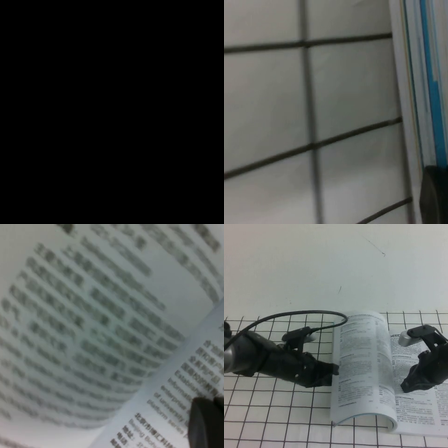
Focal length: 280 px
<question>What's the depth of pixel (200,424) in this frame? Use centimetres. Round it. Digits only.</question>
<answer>10</answer>
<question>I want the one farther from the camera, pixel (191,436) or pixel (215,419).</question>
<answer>pixel (191,436)</answer>
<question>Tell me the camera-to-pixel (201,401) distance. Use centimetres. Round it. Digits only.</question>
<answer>11</answer>
